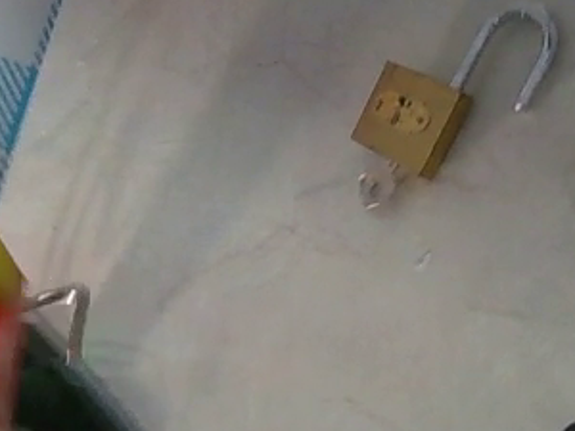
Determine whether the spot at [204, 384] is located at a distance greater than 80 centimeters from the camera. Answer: No.
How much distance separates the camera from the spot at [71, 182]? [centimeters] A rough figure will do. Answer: About 61 centimeters from the camera.
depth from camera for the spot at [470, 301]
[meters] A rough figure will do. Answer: 0.30 meters.
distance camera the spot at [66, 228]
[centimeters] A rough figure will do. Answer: 60 centimeters or so.
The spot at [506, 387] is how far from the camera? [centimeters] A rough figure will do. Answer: 28 centimeters.
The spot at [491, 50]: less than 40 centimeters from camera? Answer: Yes.
